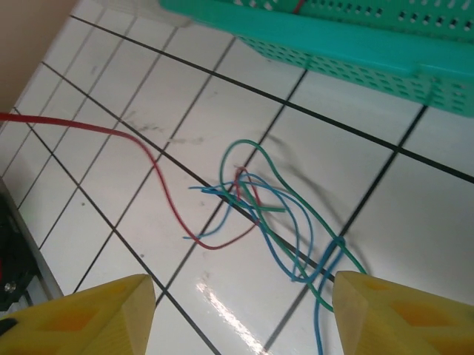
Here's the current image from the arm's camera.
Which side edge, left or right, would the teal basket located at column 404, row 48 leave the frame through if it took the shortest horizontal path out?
right
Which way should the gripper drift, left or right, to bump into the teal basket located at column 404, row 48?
right
